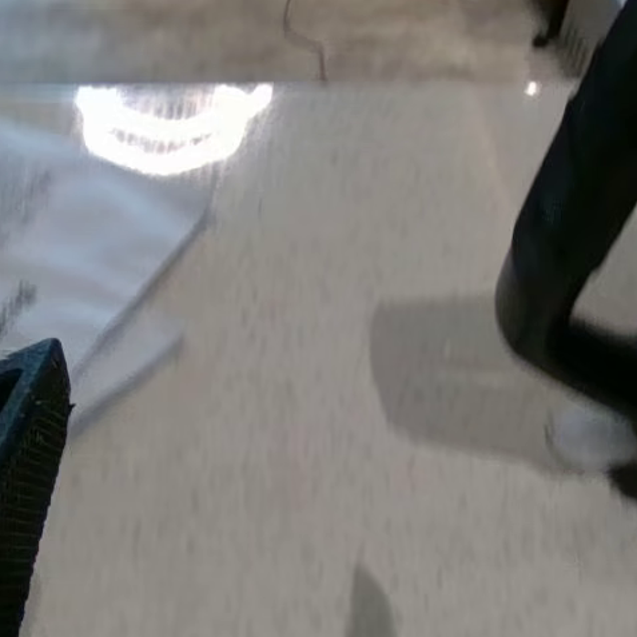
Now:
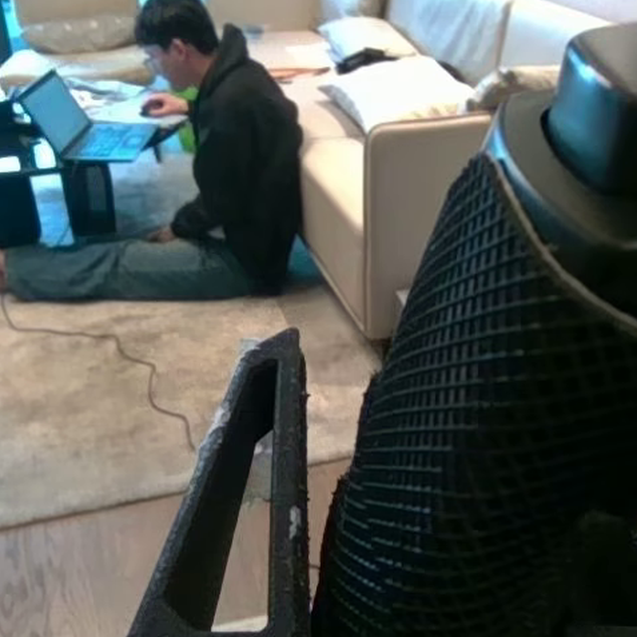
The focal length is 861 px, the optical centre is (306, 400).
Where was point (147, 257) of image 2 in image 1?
out of view
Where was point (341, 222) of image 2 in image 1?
out of view
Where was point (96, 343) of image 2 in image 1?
out of view
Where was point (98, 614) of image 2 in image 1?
hidden
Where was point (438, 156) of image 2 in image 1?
out of view
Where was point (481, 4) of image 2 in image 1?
out of view
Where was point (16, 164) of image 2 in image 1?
out of view
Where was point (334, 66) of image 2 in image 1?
out of view
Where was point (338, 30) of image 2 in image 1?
out of view
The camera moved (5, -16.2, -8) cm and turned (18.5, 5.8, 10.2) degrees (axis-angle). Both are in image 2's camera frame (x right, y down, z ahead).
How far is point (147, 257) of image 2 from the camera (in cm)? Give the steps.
In image 1: out of view, so can't triangulate
Estimated depth: about 268.9 cm
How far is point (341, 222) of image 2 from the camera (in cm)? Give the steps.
In image 1: out of view, so can't triangulate
Estimated depth: about 214.6 cm
